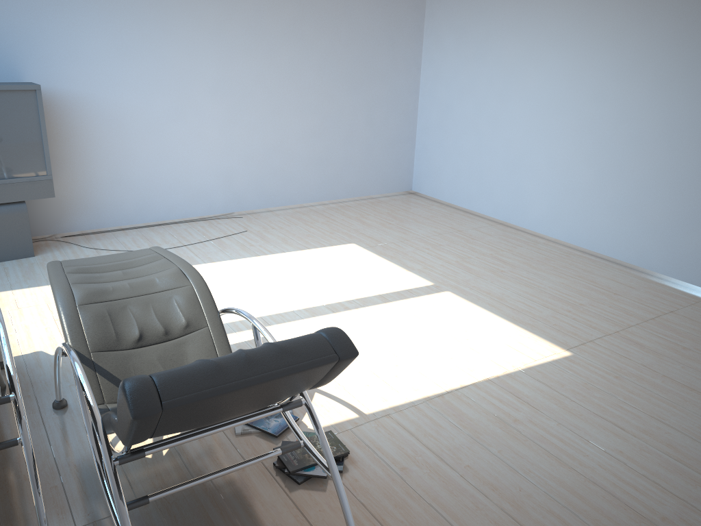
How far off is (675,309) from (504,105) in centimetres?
289

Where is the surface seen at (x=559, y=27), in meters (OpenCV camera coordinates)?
(2.02, -2.27, 5.86)

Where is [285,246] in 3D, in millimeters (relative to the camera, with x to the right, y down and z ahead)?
(-624, -162, 5860)

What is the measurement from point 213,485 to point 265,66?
4873mm

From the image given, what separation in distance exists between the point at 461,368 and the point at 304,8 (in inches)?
177

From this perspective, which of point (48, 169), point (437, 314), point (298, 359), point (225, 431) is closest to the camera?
point (298, 359)

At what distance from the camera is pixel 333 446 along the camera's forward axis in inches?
114

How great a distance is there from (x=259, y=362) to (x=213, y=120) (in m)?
4.95

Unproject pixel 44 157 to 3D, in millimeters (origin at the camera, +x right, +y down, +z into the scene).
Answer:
(-2623, -900, 5198)

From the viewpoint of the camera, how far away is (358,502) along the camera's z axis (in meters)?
2.63

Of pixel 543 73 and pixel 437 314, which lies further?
pixel 543 73

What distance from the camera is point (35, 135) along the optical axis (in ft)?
16.7

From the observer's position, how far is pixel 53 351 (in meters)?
3.77

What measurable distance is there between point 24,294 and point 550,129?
16.4 ft

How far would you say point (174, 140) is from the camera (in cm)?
616

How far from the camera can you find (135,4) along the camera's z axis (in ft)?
18.3

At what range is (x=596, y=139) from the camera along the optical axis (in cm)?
572

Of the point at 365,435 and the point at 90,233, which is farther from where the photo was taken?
the point at 90,233

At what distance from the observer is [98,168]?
5848 mm

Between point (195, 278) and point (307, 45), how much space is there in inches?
169

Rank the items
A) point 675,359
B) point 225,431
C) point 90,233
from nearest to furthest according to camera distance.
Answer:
point 225,431
point 675,359
point 90,233

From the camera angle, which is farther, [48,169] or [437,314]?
[48,169]

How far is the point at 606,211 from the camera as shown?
227 inches
